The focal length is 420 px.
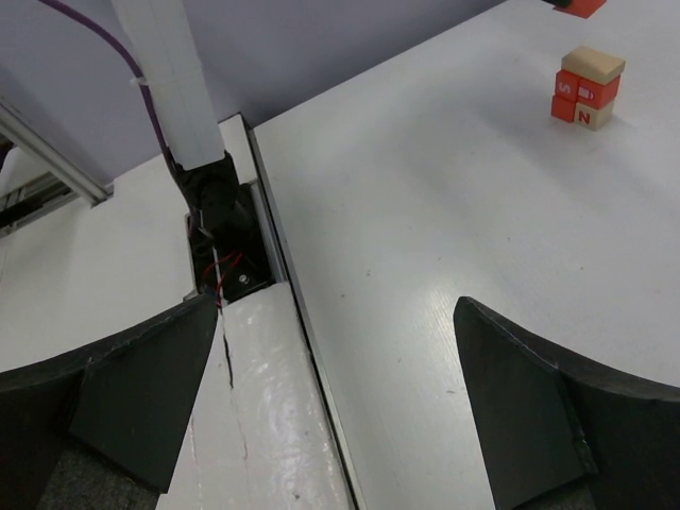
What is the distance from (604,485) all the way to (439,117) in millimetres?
586

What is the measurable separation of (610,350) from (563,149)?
250 millimetres

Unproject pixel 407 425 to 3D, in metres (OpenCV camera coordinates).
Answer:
(0.053, 0.159, 0.381)

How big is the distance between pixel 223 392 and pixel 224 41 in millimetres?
538

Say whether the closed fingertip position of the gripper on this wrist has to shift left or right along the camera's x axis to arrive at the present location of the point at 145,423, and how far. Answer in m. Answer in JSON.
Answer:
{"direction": "left", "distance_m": 0.044}

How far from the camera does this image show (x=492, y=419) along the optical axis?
0.109m

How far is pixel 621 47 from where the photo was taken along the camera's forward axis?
0.560 m

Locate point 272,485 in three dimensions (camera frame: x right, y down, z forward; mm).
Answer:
(-71, 217, 385)

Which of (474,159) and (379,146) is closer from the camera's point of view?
(474,159)

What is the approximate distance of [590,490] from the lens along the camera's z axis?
0.069 meters

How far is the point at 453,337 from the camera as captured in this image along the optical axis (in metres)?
0.414

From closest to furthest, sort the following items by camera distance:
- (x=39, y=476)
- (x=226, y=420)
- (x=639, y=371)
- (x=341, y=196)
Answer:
(x=39, y=476) → (x=639, y=371) → (x=226, y=420) → (x=341, y=196)

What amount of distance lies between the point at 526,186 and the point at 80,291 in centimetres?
65.6

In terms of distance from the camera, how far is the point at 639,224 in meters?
0.415

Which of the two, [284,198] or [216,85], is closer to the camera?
[284,198]

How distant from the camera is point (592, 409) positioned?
65 mm

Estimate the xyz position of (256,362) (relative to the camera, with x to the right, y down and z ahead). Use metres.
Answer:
(-0.103, 0.123, 0.462)

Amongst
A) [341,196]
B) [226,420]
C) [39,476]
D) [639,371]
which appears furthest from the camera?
[341,196]

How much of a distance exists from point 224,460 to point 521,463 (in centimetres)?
39.5

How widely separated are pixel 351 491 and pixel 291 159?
46.5 cm

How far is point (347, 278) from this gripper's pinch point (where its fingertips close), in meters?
0.344

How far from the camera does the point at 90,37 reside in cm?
60.4

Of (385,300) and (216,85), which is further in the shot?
(216,85)

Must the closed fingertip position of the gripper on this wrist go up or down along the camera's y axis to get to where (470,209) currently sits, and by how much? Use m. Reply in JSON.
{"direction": "up", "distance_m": 0.069}

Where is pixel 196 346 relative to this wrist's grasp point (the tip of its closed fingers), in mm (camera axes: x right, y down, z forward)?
(-43, 11, -16)

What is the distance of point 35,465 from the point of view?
6.6 centimetres

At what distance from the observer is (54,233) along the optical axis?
755 mm
